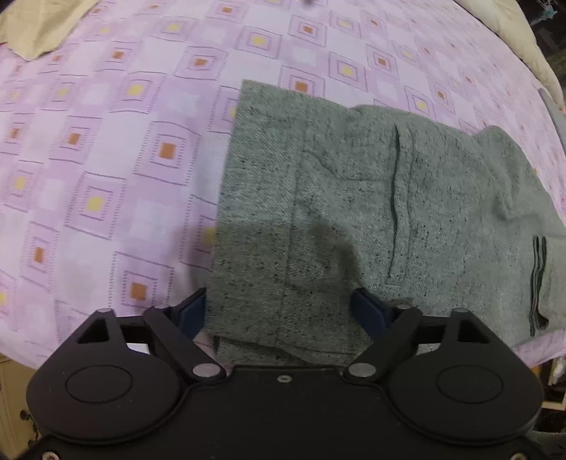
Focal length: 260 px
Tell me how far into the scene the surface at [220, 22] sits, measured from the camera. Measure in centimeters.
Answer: Estimated at 17.8 cm.
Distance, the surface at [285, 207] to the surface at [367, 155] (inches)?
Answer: 2.7 in or so.
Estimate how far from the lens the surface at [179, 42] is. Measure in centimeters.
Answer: The depth is 16.6 cm.
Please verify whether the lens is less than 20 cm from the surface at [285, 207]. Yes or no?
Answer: yes
